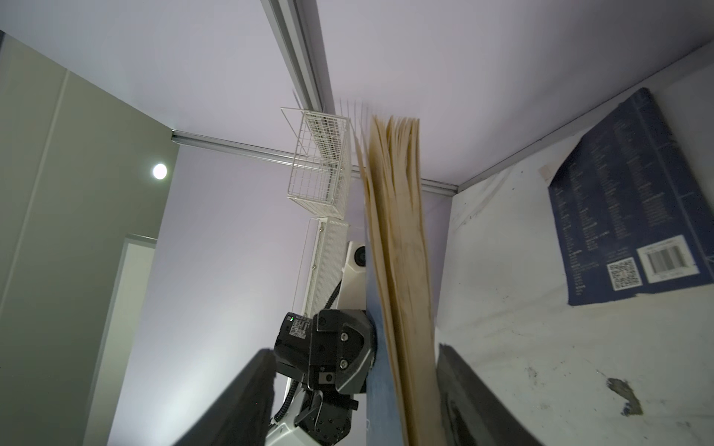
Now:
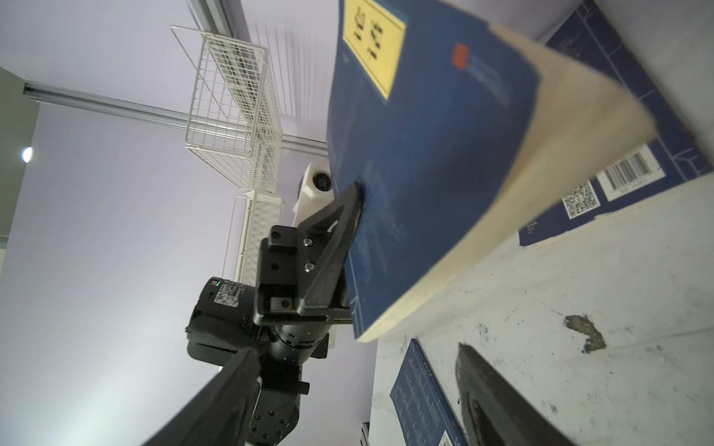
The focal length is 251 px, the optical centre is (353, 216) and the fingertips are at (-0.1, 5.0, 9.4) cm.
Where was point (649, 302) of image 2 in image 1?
[682, 382]
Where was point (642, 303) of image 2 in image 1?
[676, 382]
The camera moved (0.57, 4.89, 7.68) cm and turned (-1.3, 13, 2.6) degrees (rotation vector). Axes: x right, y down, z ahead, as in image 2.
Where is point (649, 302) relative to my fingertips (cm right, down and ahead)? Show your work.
In image 1: (682, 382)
Lens distortion: small
Corrected for the turn = (682, 382) rotated by (1.3, -13, -2.6) degrees = (563, 329)
Disparity in x = 563 - 649 = -86 px
Pixels from centre = 563 - 353 = 210 px
Depth = (focal length × move right - pixels from centre × move ahead) / disparity = (251 × 0.57 - 210 × 7.68) / (-86) = (143.07 - 1612.8) / (-86) = -1469.73 / (-86) = 17.1 cm
Right of the camera ≈ 20.2 cm
Down from the camera ≈ 5.5 cm
Offset = (right, down, depth) - fingertips = (20.2, 5.5, 17.1) - (-0.1, 5.0, 9.4) = (20.3, 0.5, 7.7) cm
Between the fingers? no
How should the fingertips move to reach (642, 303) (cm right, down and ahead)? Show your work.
In image 1: (676, 382)
Lens distortion: small
Corrected for the turn = (676, 382) rotated by (1.3, -13, -2.6) degrees = (560, 330)
Disparity in x = 560 - 642 = -82 px
Pixels from centre = 560 - 353 = 207 px
Depth = (focal length × move right - pixels from centre × move ahead) / disparity = (251 × 0.57 - 207 × 7.68) / (-82) = (143.07 - 1589.76) / (-82) = -1446.69 / (-82) = 17.6 cm
Right of the camera ≈ 20.3 cm
Down from the camera ≈ 5.8 cm
Offset = (right, down, depth) - fingertips = (20.3, 5.8, 17.6) - (-0.1, 5.0, 9.4) = (20.4, 0.8, 8.2) cm
Between the fingers? no
